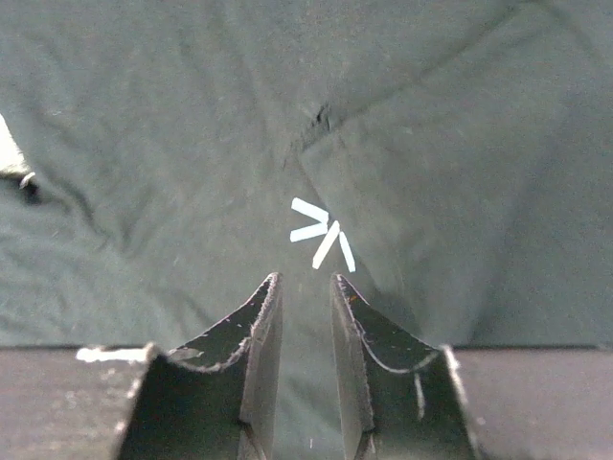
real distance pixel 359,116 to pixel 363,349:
13.4 cm.
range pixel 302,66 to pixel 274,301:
11.8 cm.
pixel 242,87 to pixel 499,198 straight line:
14.1 cm.
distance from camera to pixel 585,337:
21.4 cm.
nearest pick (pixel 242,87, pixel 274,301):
Pixel 274,301.
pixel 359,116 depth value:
18.4 cm.
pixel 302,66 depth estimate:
17.8 cm.
